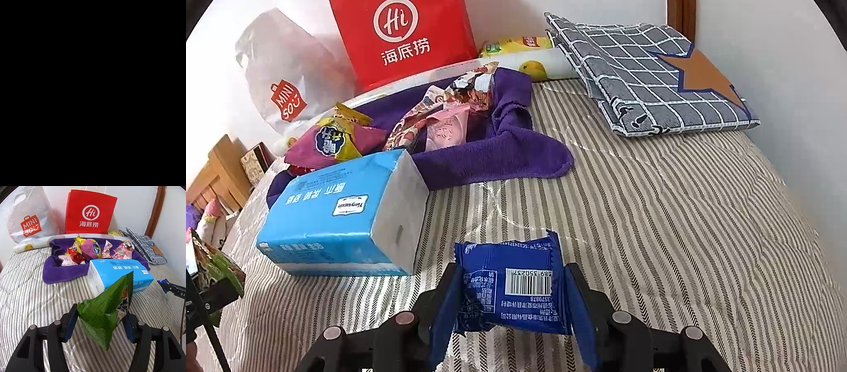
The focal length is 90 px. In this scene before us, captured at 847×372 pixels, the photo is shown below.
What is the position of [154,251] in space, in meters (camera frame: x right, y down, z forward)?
(0.407, -0.191, 0.467)

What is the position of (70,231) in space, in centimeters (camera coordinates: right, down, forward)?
(-11.3, -23.4, 38.4)

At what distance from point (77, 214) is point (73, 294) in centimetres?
36.3

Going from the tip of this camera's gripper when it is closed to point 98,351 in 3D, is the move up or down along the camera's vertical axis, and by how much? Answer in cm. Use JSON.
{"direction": "down", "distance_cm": 8.1}

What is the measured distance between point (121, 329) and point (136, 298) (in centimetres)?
9.7

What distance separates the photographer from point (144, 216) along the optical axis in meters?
0.511

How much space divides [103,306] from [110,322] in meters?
0.017

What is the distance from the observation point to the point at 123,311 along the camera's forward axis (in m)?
0.081

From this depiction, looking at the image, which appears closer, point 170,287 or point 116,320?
point 116,320

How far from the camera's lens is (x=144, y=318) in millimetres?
166

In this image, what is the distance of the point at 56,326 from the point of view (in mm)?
68

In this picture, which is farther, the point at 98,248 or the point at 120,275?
the point at 98,248

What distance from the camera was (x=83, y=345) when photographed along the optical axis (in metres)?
0.118

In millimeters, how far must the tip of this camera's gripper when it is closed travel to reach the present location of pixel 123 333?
80

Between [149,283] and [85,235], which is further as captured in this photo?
[85,235]

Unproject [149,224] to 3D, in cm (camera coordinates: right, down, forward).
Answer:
(49.2, -50.2, 55.0)

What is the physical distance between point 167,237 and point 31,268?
873 millimetres

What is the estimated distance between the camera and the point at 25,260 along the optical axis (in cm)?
25.5

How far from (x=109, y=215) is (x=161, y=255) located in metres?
0.440

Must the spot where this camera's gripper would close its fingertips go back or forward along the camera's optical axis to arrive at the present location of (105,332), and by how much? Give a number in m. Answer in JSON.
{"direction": "back", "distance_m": 0.052}

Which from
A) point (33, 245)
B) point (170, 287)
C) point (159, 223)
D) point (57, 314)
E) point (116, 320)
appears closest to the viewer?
point (116, 320)

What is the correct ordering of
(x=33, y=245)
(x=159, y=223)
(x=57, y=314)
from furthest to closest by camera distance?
(x=159, y=223) → (x=33, y=245) → (x=57, y=314)

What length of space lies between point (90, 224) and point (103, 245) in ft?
0.440

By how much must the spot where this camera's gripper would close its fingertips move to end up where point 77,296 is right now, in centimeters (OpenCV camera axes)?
(-4.5, -0.4, 6.3)

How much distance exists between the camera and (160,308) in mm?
189

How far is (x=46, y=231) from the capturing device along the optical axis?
12.03 inches

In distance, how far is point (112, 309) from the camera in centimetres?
7.7
